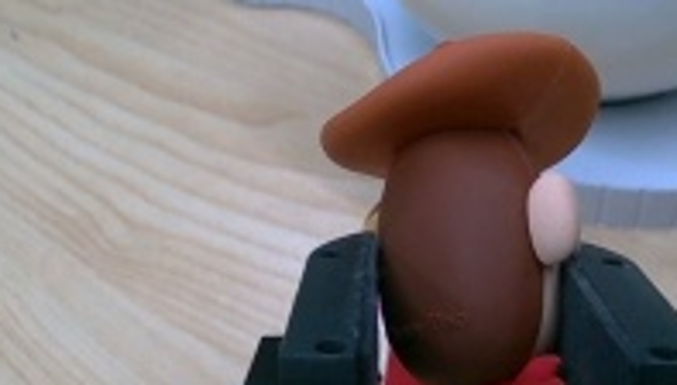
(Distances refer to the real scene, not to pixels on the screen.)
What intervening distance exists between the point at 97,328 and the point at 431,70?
14.3cm

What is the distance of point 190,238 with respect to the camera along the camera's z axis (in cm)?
22.6

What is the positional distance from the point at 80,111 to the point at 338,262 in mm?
204

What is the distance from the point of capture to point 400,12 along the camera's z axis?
0.27 meters

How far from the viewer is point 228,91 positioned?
0.28 metres

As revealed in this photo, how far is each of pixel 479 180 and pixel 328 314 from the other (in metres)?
0.03

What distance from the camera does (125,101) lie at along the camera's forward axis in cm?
28.0

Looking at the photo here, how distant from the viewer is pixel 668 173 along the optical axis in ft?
0.64

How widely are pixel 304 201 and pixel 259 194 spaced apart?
0.049 feet

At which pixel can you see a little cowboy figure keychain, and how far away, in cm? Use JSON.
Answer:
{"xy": [472, 266], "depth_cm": 9.4}

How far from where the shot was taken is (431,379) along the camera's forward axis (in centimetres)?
9.6

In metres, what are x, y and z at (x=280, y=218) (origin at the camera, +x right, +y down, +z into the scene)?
(-0.017, 0.008, 0.227)

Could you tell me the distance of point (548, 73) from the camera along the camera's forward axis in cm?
10.1

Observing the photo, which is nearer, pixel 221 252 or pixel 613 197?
pixel 613 197

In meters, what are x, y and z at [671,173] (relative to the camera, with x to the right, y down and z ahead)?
(0.090, -0.005, 0.195)

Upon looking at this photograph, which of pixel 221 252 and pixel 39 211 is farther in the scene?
pixel 39 211

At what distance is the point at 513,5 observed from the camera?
0.18 metres

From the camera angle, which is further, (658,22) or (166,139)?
(166,139)
